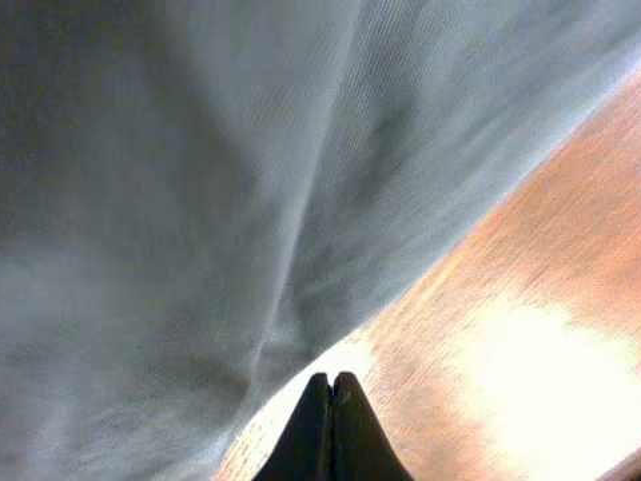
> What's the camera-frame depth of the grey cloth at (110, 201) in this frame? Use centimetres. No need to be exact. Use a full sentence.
The grey cloth at (110, 201) lies at roughly 8 centimetres from the camera.
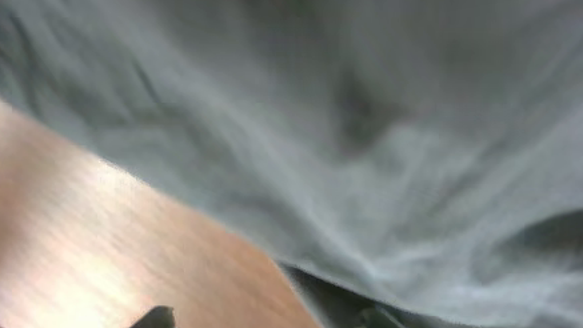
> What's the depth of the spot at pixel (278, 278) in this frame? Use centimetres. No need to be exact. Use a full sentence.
The spot at pixel (278, 278) lies at roughly 19 centimetres from the camera.
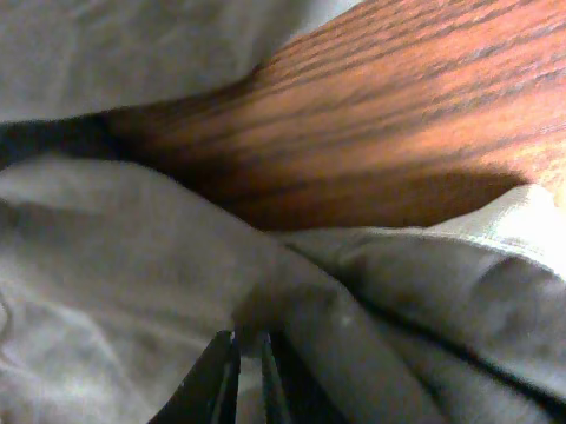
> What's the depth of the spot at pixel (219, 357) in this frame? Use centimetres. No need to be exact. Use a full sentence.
The spot at pixel (219, 357) lies at roughly 8 centimetres from the camera.
